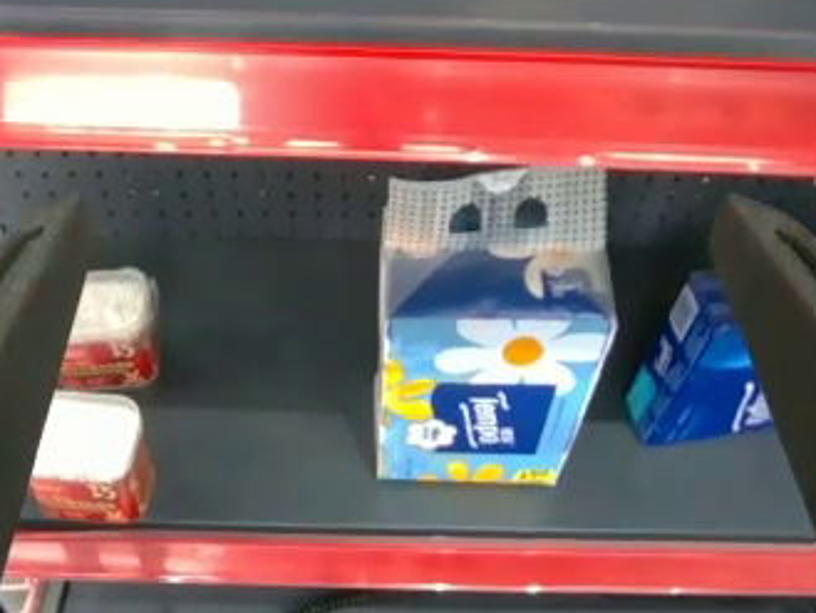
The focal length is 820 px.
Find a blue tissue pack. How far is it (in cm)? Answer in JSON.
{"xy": [499, 321], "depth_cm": 47.3}
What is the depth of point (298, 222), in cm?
77.2
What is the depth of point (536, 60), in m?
0.28
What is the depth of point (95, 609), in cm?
94.0
